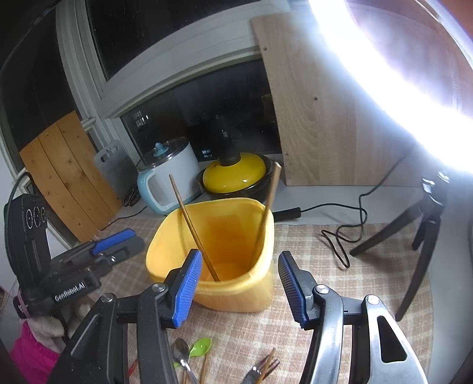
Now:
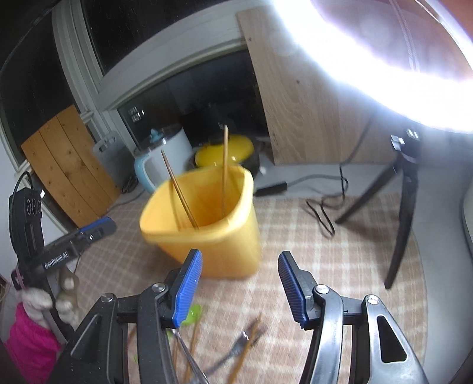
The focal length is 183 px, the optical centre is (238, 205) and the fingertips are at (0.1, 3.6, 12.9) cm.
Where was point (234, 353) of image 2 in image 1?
out of view
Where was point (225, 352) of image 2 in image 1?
out of view
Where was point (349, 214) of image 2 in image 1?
[365, 247]
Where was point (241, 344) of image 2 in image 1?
[252, 376]
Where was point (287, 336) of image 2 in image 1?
[298, 369]
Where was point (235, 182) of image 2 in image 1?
[251, 217]
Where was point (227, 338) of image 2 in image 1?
[238, 371]
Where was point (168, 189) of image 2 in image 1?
[176, 217]
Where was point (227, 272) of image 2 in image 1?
[238, 305]
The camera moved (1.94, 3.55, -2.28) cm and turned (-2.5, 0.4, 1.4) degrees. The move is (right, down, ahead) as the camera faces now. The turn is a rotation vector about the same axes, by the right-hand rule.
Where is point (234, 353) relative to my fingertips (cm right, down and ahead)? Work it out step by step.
Match in image 1: out of view, so can't triangulate
Depth ≈ 18.8 cm
Right of the camera ≈ -0.5 cm
Down from the camera ≈ 20.1 cm
Offset = (right, down, depth) − fingertips = (-0.5, 20.1, 18.8) − (0.1, 3.6, 12.9) = (-0.6, 16.5, 5.9) cm
Between the fingers? no
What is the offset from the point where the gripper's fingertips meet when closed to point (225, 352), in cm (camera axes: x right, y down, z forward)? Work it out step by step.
Match in image 1: out of view, so can't triangulate
Depth ≈ 19.1 cm
Right of the camera ≈ -1.7 cm
Down from the camera ≈ 20.4 cm
Offset = (right, down, depth) − fingertips = (-1.7, 20.4, 19.1) − (0.1, 3.6, 12.9) = (-1.8, 16.8, 6.2) cm
Between the fingers? no
